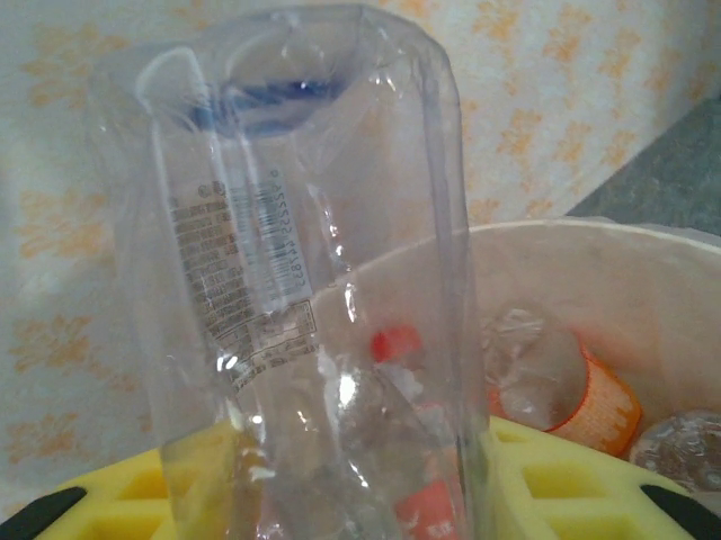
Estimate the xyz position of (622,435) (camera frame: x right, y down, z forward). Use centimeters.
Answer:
(13.2, 8.2, 21.7)

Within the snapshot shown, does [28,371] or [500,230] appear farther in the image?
[28,371]

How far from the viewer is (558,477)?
7.0 centimetres

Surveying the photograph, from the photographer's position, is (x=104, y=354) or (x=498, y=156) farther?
(x=498, y=156)

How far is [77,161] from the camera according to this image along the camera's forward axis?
26.3 cm

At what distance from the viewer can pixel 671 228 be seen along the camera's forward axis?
19.32 inches

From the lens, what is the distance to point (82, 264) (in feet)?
0.971

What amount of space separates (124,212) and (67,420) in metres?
0.190

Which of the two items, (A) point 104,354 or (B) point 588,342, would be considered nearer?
(B) point 588,342

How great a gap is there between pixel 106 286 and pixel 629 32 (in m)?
0.538

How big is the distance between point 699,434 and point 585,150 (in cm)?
40.1

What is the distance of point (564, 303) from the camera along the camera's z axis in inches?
8.21

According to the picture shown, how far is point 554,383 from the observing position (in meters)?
0.258

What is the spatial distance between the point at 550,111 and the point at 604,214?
0.164 metres

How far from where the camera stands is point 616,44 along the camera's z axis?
1.468 ft

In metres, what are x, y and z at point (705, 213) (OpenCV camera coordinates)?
(0.389, -0.064, 0.487)

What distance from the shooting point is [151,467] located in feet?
0.236
